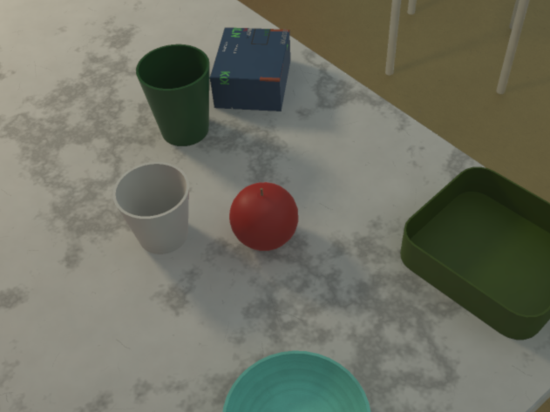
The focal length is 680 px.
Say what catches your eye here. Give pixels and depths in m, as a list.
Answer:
- cup [181, 104]: 0.825 m
- tray [499, 251]: 0.755 m
- box [251, 69]: 0.903 m

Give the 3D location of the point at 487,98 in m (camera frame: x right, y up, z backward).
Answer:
(0.711, 0.358, -2.299)

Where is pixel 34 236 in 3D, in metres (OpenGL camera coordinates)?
(-0.283, -0.036, -0.803)

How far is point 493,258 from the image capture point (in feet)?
2.457

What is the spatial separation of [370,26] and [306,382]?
214.3cm

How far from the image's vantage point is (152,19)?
3.553ft

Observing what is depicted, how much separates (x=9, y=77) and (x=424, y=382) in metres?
0.730

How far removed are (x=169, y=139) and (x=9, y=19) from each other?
16.57 inches

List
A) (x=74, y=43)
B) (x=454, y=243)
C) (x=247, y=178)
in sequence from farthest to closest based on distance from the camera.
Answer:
(x=74, y=43) > (x=247, y=178) > (x=454, y=243)

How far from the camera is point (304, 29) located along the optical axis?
2.605 m

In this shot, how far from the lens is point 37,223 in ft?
2.678

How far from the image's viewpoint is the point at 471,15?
2.613 metres

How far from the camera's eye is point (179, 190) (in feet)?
2.531

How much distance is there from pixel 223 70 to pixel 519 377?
0.519 metres

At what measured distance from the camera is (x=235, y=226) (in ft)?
2.426

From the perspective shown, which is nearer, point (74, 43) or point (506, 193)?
point (506, 193)

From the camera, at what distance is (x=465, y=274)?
2.416ft

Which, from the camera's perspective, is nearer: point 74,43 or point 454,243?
point 454,243
